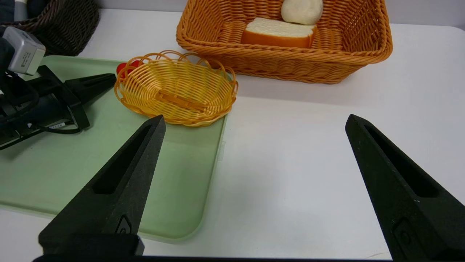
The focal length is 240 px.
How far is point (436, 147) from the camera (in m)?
0.324
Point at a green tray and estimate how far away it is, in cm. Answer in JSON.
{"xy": [51, 164], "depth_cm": 34.6}
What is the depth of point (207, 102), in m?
0.367
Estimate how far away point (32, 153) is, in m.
0.357
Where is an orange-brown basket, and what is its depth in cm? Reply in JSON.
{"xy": [352, 42], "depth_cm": 38.7}
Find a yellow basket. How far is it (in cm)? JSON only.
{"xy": [175, 87], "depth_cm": 37.6}
